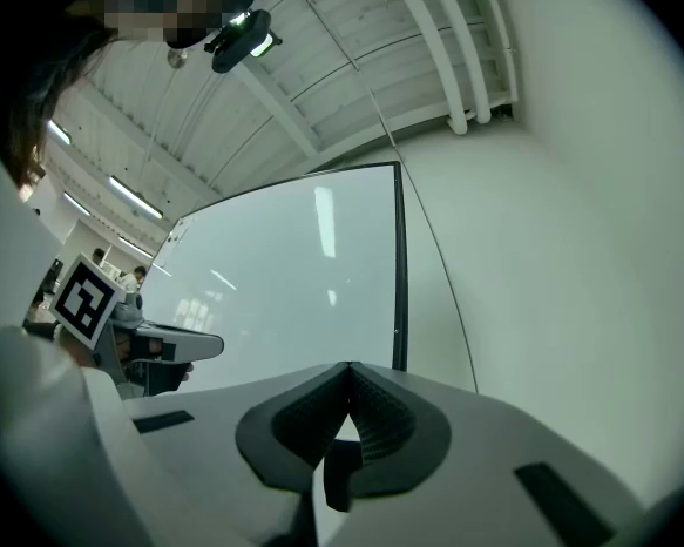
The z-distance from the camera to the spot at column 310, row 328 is 0.308 meters.
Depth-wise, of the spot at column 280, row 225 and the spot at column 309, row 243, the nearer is the spot at column 309, row 243.
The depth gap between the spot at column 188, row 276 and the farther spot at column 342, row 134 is 0.867 meters.
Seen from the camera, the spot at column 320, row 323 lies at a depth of 0.305 meters.
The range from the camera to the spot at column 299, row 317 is 0.325 meters.
